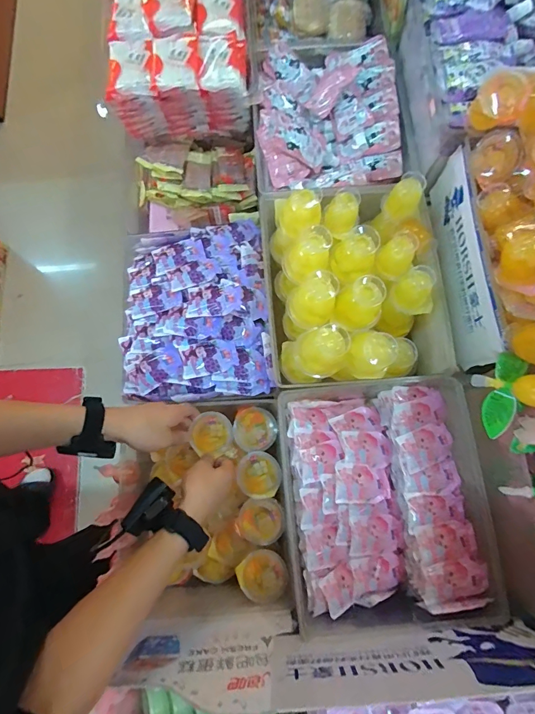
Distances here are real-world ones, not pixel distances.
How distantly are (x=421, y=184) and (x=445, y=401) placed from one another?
12.25 inches

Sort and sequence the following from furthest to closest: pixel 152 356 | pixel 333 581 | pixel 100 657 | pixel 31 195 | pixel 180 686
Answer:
1. pixel 31 195
2. pixel 152 356
3. pixel 333 581
4. pixel 180 686
5. pixel 100 657

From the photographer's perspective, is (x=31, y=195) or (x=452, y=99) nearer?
(x=452, y=99)

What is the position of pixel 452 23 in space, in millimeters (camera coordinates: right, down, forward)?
(264, -475, 532)

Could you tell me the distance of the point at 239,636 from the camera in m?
0.49

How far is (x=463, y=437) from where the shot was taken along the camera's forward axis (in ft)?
1.72

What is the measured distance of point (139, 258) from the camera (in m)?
0.64

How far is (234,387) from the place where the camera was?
576mm

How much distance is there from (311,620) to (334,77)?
828mm

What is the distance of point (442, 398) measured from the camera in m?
0.54

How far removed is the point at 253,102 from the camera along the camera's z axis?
2.052ft

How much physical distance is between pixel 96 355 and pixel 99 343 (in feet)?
0.19

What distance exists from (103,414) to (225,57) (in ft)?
1.97

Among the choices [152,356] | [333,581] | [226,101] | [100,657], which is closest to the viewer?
[100,657]

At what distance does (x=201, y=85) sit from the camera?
60.3 cm

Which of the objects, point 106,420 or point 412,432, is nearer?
point 106,420

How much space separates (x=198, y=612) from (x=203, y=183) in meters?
0.73

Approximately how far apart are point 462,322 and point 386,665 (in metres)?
0.42

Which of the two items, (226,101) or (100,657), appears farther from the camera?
(226,101)

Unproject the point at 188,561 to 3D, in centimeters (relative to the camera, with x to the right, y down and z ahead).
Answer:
(-12.4, 32.1, 58.8)

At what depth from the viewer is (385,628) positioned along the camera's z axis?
456mm

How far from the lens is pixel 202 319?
56.3cm

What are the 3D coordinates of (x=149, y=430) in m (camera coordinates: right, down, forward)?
(-0.157, 0.098, 0.496)
